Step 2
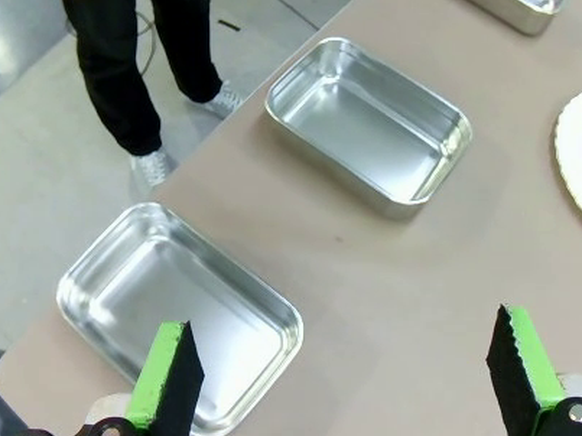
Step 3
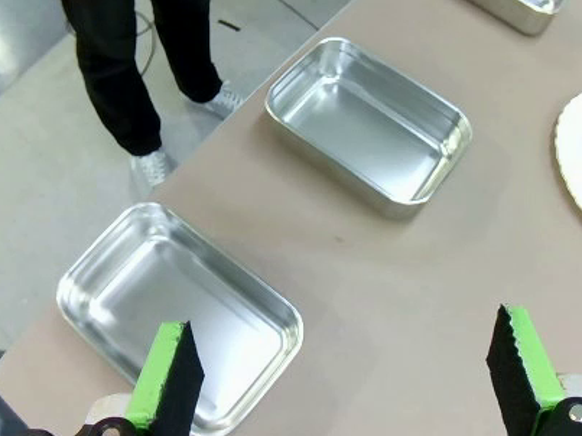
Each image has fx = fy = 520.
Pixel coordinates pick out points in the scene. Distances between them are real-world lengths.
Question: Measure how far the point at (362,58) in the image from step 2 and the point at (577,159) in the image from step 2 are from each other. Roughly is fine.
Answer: 270 millimetres

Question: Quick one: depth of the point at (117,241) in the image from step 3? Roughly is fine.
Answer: 439 millimetres

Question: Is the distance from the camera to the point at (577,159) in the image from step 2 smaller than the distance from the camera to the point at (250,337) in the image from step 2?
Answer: no

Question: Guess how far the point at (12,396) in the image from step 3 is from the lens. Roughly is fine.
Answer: 411 millimetres

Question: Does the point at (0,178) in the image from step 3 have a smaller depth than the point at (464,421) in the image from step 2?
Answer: no

